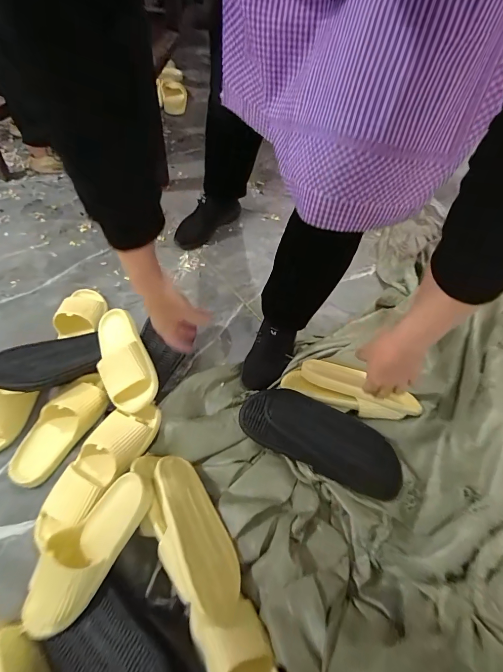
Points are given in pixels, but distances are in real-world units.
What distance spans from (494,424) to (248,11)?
2.326 ft

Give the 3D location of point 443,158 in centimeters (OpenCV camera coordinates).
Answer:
(24.6, -22.7, 43.5)

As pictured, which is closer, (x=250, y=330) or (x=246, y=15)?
(x=246, y=15)

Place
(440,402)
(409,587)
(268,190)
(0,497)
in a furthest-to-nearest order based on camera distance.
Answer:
(268,190)
(440,402)
(0,497)
(409,587)

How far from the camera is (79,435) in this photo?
0.693m

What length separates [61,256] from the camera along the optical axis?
1002mm

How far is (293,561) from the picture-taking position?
0.570 metres

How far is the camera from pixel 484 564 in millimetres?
501

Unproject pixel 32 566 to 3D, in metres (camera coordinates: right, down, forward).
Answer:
(-0.374, 0.392, 0.577)

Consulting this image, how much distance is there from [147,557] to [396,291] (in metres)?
0.866

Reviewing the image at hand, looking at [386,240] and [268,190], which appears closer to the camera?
[386,240]

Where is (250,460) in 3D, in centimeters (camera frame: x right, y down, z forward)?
(-0.3, 25.0, 67.9)

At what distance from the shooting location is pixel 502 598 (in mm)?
480

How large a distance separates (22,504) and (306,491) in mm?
529

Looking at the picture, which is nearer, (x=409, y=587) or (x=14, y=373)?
(x=409, y=587)

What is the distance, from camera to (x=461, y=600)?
49.3 centimetres

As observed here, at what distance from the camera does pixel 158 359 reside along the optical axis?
0.739 metres

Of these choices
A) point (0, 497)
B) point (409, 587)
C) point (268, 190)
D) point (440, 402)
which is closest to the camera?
point (409, 587)

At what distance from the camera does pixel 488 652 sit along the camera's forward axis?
0.419 metres

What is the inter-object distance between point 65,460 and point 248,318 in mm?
523

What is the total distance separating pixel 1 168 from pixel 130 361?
0.997 m

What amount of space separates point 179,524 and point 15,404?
44.2 centimetres

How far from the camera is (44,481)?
0.645 metres
